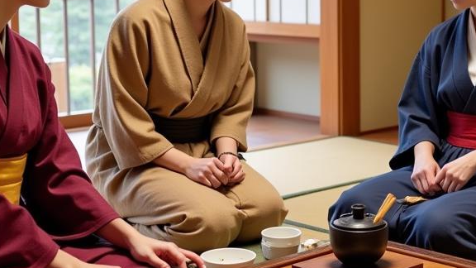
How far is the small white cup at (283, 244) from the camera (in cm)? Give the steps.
Opposite edges: (260, 242), (300, 242)
Actual span ≈ 12.9 cm
Apparent span = 300 - 260 = 40 px
Focal length ≈ 1030 px
Distance = focal length * actual span / apparent span = 1030 * 12.9 / 40 = 332.2 cm
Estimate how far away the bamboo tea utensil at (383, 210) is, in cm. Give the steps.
Opposite edges: (394, 195), (374, 223)
Actual span ≈ 9.9 cm
Apparent span = sqrt((394 - 374)^2 + (223 - 195)^2) = 34 px
Distance = focal length * actual span / apparent span = 1030 * 9.9 / 34 = 299.9 cm
